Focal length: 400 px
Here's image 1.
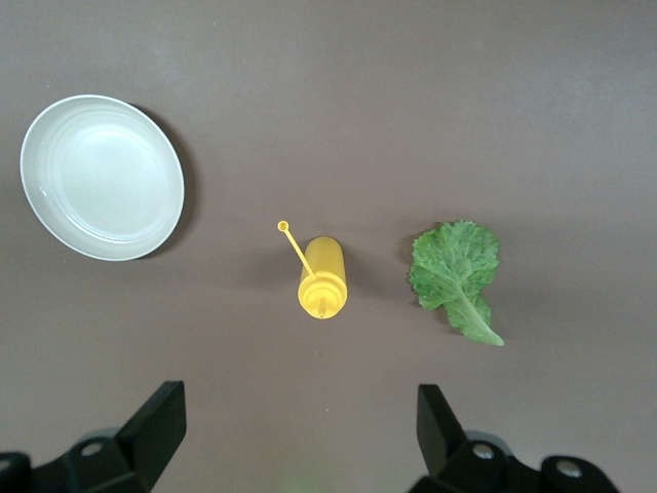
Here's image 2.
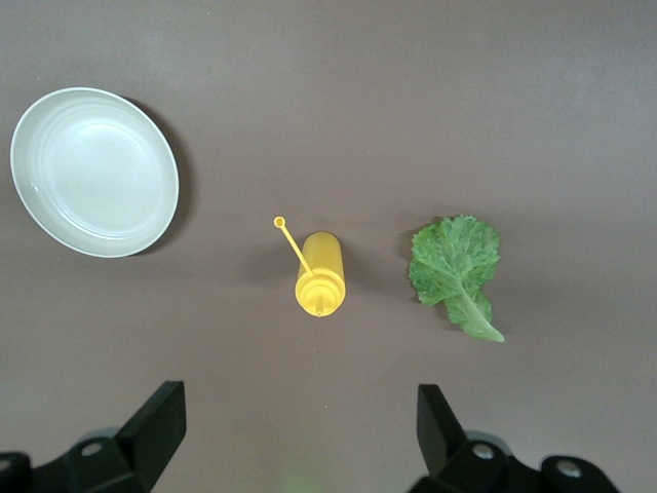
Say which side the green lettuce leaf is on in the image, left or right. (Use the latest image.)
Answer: right
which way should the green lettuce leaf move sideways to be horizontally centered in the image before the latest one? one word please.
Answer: left
